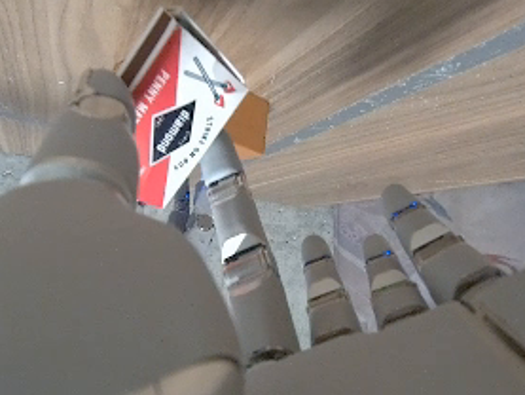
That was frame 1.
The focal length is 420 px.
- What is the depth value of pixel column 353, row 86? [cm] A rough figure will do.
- Maybe 28 cm.
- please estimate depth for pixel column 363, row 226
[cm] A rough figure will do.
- I'd say 68 cm.
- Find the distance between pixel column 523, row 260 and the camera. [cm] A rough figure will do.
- Approximately 43 cm.
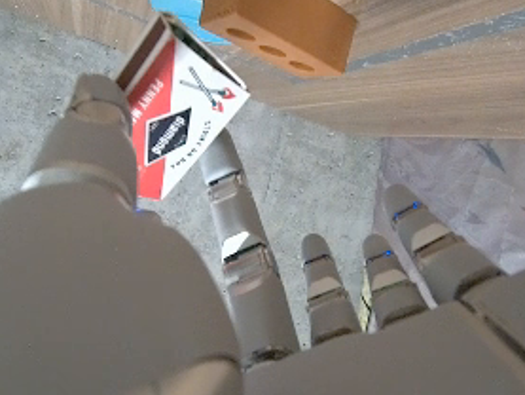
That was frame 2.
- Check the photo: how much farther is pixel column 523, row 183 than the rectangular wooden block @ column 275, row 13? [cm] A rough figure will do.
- 21 cm farther.
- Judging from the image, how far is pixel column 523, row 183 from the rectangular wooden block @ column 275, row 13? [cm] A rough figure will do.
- ~38 cm
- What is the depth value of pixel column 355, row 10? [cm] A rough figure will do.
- Around 31 cm.
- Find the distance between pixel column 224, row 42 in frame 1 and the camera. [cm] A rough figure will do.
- Maybe 24 cm.
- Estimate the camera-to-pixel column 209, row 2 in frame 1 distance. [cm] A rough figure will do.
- Approximately 21 cm.
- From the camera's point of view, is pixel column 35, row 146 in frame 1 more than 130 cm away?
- No.
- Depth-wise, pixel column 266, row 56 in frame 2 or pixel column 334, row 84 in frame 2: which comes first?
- Pretty sure it's pixel column 266, row 56 in frame 2.
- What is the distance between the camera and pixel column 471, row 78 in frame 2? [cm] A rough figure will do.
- Close to 37 cm.
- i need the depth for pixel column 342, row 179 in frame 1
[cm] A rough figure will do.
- It's 55 cm away.
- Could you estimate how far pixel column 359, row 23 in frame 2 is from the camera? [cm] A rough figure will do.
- Somewhere near 32 cm.
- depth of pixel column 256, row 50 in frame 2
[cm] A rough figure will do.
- The depth is 32 cm.
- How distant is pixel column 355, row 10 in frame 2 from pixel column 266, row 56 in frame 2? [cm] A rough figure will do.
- The distance is about 7 cm.
